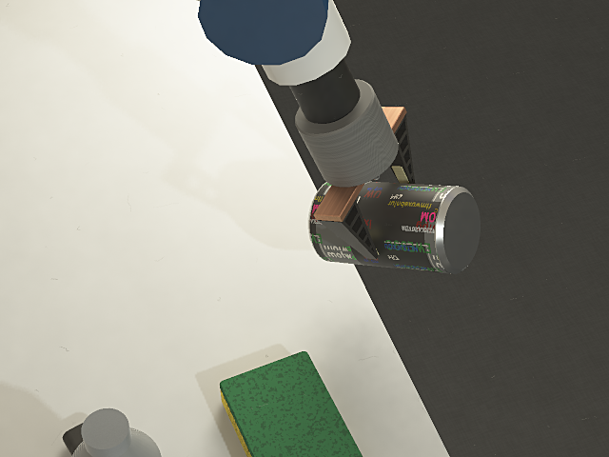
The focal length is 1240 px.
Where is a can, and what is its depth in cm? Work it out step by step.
Location: (406, 228)
Edges: (389, 266), (398, 183)
Span in pixels = √((398 - 389)² + (266 - 183)²) = 83 px
Real span ≈ 6.4 cm
Depth = focal length × real span / span in pixels = 1240 × 6.4 / 83 = 95.6 cm
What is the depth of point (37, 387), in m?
0.985
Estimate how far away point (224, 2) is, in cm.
78.1
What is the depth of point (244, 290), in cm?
104.5
